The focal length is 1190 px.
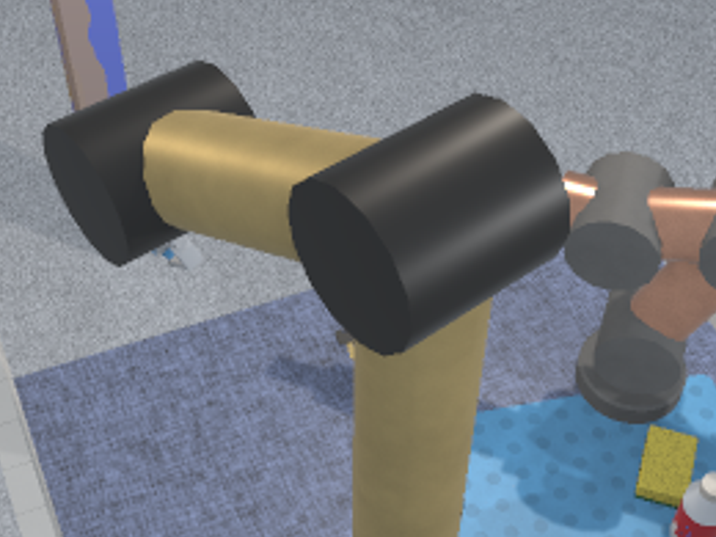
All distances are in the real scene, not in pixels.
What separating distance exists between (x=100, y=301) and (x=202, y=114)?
1.982 m

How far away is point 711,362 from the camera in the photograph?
4.872ft

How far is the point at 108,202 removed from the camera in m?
0.814

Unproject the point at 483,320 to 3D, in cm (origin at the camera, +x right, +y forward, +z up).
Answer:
(7.5, 70.9, -3.1)

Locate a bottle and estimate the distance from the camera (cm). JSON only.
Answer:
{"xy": [700, 513], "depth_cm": 124.8}

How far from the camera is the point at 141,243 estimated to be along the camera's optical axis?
836 mm

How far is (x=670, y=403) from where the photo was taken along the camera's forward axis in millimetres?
1403

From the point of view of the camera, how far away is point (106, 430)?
55.25 inches

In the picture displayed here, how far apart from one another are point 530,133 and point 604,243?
0.593 metres

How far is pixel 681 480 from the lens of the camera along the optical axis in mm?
1336

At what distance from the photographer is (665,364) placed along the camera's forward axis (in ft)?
4.376

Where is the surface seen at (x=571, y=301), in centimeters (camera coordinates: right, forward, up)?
(28.1, 154.7, -4.4)

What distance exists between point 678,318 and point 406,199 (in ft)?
2.492

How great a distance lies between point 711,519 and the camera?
4.087 feet
